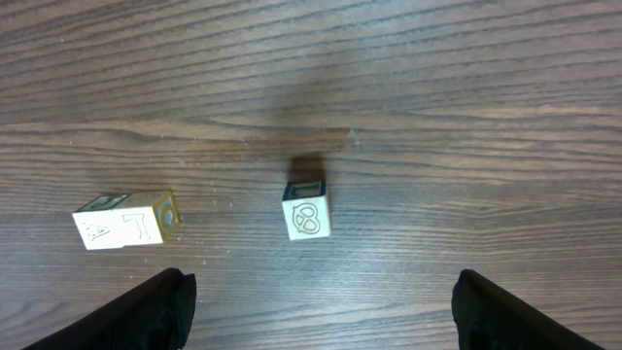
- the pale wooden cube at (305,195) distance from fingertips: 4.5 inches
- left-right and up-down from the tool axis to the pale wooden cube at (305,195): left 0.1 inches; down 1.2 inches
